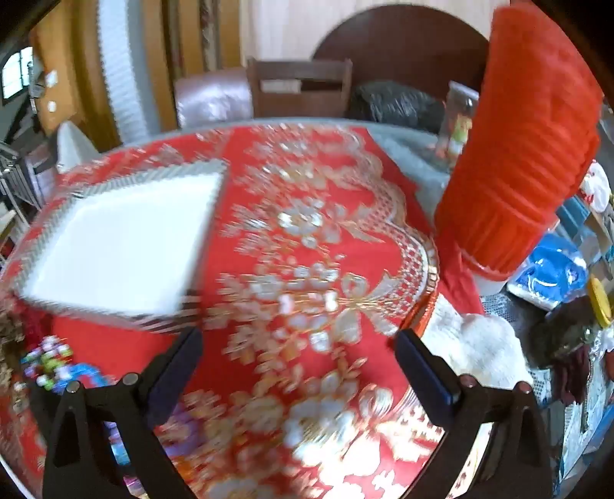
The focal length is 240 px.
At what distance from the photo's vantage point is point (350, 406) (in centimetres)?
13.2

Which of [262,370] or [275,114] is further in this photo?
[275,114]

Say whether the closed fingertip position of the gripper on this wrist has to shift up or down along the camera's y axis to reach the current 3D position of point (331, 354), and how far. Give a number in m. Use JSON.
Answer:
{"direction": "down", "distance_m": 0.029}

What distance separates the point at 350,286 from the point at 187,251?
0.161m

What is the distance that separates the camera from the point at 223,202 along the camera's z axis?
274 millimetres

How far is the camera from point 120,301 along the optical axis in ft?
0.582

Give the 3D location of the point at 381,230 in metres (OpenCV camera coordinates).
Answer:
(0.092, -0.035, 0.242)

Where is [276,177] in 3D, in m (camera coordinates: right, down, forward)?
(-0.028, -0.119, 0.312)

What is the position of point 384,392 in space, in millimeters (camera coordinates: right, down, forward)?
(61, 90, 137)

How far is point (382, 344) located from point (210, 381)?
0.128 meters

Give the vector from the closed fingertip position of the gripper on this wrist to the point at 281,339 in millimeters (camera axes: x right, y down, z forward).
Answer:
(-12, 20, 36)

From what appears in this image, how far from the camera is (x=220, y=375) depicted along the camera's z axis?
145 mm

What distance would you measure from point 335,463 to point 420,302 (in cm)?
14.5

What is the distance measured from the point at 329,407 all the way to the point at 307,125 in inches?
20.88

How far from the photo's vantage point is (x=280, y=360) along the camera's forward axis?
15.5 cm

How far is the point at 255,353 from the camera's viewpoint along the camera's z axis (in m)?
0.158

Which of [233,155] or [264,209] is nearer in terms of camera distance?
[264,209]

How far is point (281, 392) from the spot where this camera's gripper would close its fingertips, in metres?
0.052

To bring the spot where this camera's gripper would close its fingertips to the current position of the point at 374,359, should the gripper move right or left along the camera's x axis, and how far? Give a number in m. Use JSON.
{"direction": "right", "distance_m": 0.055}

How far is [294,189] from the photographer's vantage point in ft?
0.955

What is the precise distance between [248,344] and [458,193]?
9.37 inches

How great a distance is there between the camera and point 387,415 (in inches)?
4.96

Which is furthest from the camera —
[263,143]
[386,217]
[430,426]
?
[263,143]

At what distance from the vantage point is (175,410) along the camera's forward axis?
12.5cm

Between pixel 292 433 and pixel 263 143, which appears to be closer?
pixel 292 433

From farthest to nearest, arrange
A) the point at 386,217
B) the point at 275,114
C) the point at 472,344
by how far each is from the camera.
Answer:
the point at 275,114
the point at 386,217
the point at 472,344

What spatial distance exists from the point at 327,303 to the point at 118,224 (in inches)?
11.25
